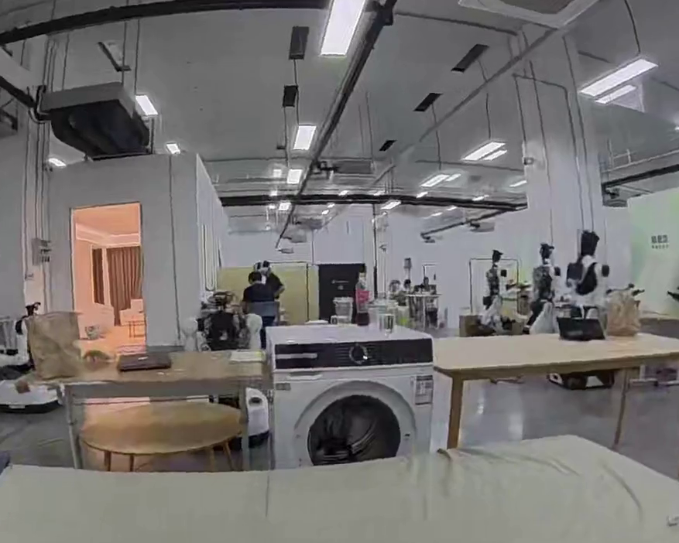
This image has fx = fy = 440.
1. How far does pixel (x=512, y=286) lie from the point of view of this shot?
It's roughly 662.9 centimetres from the lens.
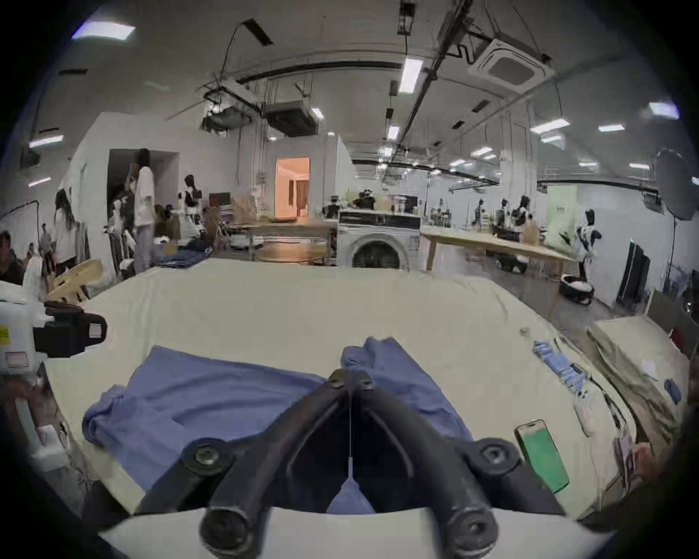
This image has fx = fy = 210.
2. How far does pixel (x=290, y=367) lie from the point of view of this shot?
It's roughly 38.6 centimetres from the lens.
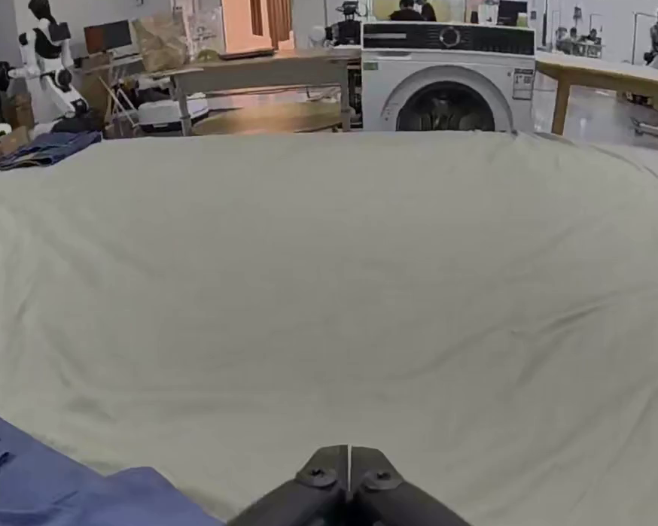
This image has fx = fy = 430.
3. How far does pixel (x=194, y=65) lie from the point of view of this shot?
It's roughly 152.8 centimetres from the lens.
